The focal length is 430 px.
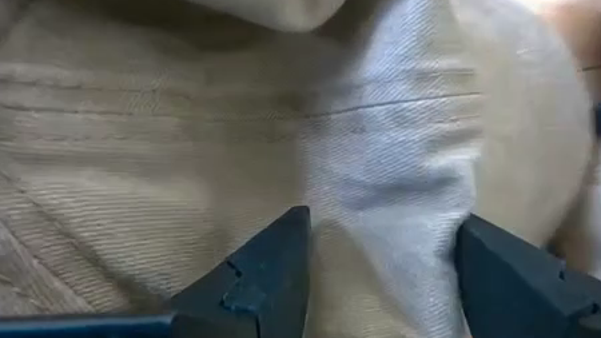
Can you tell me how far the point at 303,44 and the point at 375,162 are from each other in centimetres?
4.0

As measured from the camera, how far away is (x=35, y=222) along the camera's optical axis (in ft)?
0.31

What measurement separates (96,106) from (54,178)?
0.02 meters

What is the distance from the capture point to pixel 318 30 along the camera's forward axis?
11.7cm

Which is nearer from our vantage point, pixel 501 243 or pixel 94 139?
pixel 501 243

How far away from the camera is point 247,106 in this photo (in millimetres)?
123

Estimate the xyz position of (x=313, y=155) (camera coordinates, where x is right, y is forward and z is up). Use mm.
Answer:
(4, 119, 4)

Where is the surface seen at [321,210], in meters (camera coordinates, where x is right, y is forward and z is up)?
(0.006, 0.117, -0.011)

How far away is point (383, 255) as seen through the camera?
0.344ft

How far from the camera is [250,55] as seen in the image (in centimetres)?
12.1

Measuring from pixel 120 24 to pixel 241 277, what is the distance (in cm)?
7.5

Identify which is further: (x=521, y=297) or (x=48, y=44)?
(x=48, y=44)

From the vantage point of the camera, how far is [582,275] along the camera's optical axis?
0.07 meters

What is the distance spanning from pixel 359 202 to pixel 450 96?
0.03 m

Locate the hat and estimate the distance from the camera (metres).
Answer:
(182, 135), 0.116 metres

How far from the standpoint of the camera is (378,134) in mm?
105

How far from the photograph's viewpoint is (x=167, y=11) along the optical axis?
4.45 inches
